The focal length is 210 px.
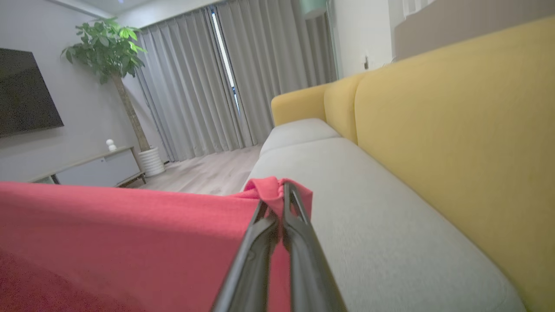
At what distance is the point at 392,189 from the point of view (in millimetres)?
558

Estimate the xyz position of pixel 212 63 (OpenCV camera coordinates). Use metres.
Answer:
(-0.964, -1.622, 3.117)

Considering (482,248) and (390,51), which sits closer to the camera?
(482,248)

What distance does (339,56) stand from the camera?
2.649 meters

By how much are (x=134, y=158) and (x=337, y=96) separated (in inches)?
94.22

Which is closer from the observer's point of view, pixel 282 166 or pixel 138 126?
pixel 282 166

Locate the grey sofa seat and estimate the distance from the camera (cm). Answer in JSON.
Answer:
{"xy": [360, 216], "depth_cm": 46.2}

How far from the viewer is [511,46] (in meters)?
0.309

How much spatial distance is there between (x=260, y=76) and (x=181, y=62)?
3.970 feet

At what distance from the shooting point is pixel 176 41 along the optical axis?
3.063 metres

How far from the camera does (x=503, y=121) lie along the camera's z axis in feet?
1.006

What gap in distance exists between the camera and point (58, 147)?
2.035 meters

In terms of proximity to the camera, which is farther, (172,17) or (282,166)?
(172,17)

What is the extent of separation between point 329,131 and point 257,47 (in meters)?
2.257

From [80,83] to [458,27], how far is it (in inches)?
133.72

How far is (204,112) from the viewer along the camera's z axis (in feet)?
11.036

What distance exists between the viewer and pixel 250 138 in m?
3.447

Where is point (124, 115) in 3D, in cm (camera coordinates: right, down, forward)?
(-213.4, -81.0, 292.0)
